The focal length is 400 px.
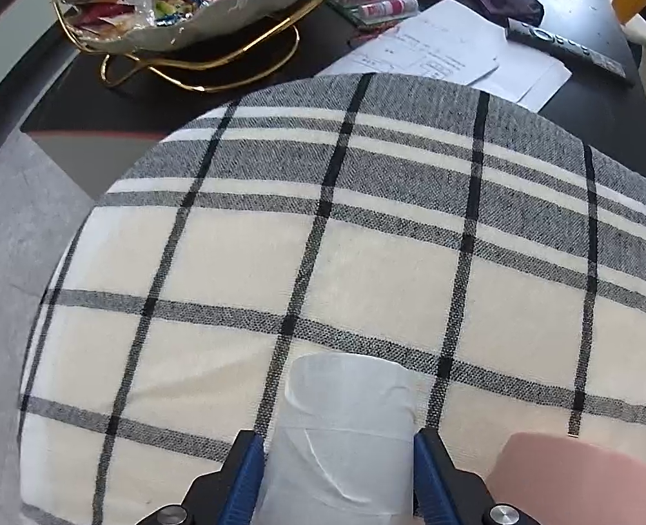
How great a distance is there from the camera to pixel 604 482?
2.78 inches

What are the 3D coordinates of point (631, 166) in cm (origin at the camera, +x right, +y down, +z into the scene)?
(27.6, -10.4, 27.6)

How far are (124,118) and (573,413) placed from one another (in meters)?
0.407

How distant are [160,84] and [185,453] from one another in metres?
0.341

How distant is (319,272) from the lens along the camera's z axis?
0.156m

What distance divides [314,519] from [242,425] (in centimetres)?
5.7

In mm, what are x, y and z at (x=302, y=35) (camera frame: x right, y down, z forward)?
(-22, -230, 351)

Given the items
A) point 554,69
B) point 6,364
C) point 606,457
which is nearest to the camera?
point 606,457

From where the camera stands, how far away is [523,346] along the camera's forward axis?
0.139 meters

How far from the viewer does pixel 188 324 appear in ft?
0.497

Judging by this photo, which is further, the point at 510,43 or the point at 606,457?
the point at 510,43

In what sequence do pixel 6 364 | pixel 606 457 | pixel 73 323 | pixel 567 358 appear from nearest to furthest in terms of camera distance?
pixel 606 457 → pixel 567 358 → pixel 73 323 → pixel 6 364

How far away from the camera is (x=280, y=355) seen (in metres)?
0.144

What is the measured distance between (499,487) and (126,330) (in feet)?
0.501

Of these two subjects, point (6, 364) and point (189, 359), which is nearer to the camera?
point (189, 359)

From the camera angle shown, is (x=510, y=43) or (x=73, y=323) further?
(x=510, y=43)

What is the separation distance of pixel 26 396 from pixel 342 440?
15.9cm

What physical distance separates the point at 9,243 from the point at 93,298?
952mm

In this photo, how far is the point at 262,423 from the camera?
13.5cm

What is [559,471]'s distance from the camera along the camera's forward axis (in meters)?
0.079

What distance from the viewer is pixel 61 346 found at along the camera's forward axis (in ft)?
0.501

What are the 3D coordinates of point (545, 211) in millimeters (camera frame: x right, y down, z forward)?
(100, -28, 161)

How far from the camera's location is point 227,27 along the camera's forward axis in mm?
265
